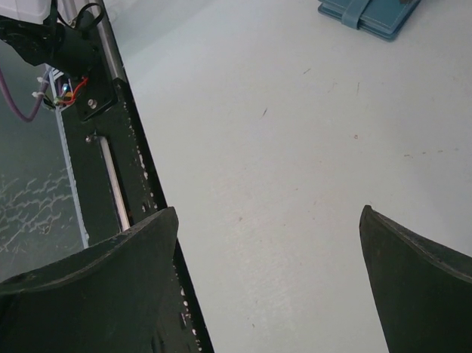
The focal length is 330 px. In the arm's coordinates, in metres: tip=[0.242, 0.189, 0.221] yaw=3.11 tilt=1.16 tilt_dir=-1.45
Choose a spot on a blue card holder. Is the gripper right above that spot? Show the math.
Blue card holder: at (377, 16)
Spot straight below the gripper: (333, 240)
Gap right in the image ≈ 0.063 m
Gap up in the image ≈ 0.243 m
Image right, in the arm's axes = (cos(yaw), sin(yaw)) = (cos(3.11), sin(3.11)) = (-1.000, 0.032)
Image up, in the arm's axes = (-sin(yaw), cos(yaw)) = (-0.032, -1.000)
Move = gap right · image right + gap up · image up = 0.063 · (-1.000, 0.032) + 0.243 · (-0.032, -1.000) = (-0.071, -0.241) m
Goal = tip + move = (0.242, 0.189) + (-0.071, -0.241) = (0.171, -0.052) m
Distance to move = √((-0.071)² + (-0.241)²) = 0.251 m
Lined up (within 0.02 m)? 0.251 ≥ 0.02, so no
